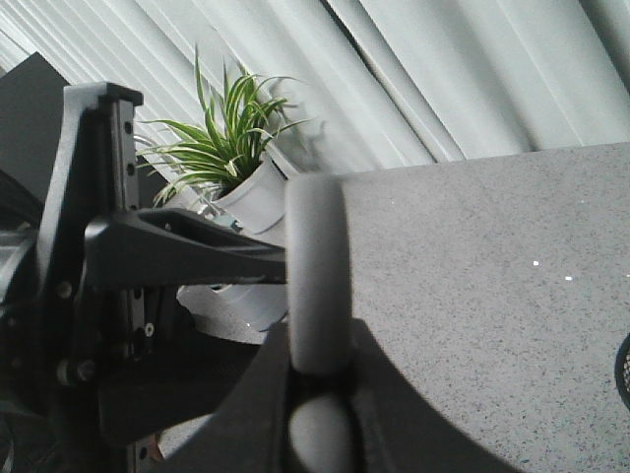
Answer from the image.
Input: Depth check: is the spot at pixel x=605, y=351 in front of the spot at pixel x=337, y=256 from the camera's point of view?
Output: No
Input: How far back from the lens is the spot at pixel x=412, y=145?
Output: 34.1 in
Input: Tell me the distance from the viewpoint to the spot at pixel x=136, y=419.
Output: 7.1 in
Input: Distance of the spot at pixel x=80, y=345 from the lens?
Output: 7.0 in
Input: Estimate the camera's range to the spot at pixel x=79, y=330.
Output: 6.9 in
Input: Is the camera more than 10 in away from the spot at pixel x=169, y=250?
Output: No
